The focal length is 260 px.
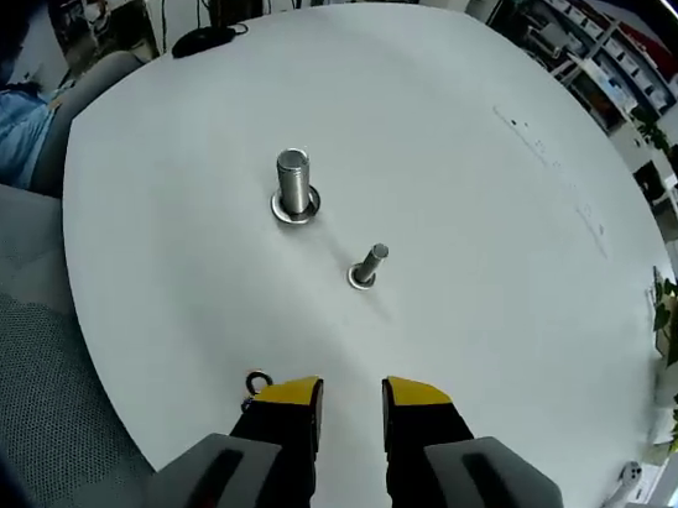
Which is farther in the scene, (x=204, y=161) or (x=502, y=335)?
(x=204, y=161)

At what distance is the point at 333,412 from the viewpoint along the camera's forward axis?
0.513ft

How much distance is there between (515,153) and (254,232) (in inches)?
12.96

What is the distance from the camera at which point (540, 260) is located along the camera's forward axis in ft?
0.71

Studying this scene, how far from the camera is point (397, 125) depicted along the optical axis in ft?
0.83

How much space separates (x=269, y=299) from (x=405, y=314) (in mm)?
99

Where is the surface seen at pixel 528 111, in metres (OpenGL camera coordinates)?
(0.343, 0.266, -0.330)

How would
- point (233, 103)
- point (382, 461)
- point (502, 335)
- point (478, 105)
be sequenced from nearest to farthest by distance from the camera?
point (382, 461) → point (502, 335) → point (233, 103) → point (478, 105)

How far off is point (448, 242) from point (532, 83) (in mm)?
598

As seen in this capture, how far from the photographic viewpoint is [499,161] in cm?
25.8

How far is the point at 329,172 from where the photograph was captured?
220 millimetres

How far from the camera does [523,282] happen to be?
20.6 centimetres

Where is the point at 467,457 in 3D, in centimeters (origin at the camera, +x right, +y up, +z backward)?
(3.4, -5.4, -4.7)

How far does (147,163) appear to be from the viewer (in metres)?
0.21

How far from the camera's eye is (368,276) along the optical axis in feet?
0.57

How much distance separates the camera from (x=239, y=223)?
19.5cm

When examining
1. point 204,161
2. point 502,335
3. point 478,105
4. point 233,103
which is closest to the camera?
point 502,335

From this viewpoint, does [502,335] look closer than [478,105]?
Yes

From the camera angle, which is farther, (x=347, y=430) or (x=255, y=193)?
(x=255, y=193)

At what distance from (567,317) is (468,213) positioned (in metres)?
0.17

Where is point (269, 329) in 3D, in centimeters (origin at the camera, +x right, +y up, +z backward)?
(-4.9, -5.2, -17.1)

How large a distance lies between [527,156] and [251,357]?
0.40 m

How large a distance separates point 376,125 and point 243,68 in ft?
0.68
